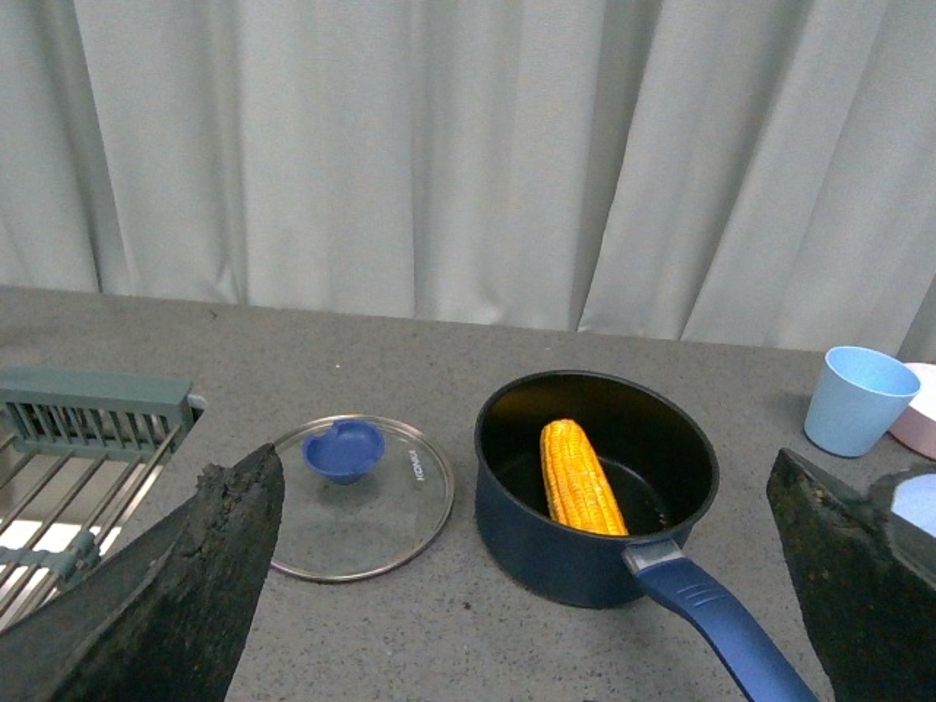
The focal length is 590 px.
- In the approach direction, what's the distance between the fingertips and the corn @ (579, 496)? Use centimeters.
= 22.1
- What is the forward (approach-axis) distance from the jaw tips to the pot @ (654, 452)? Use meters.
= 0.299
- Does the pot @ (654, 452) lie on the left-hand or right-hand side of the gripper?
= right
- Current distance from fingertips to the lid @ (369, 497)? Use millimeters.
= 394
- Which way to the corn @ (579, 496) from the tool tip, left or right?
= right
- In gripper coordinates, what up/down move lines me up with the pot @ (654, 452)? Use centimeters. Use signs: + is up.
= -24.0
